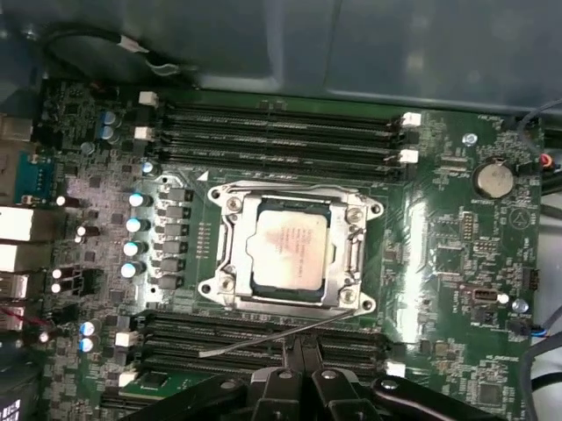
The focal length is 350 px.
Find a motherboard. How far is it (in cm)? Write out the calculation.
Pixel: (215, 219)
Opposite edges: (21, 249), (536, 250)
Apparent size = sqrt((536 - 21)**2 + (250 - 249)**2) = 515 px
Actual size ~ 29.1 cm
Distance from the camera = focal length * actual size / apparent size = 350 * 29.1 / 515 = 19.8 cm
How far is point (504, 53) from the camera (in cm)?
14.7
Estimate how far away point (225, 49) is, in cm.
16.8
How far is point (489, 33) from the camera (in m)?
0.135
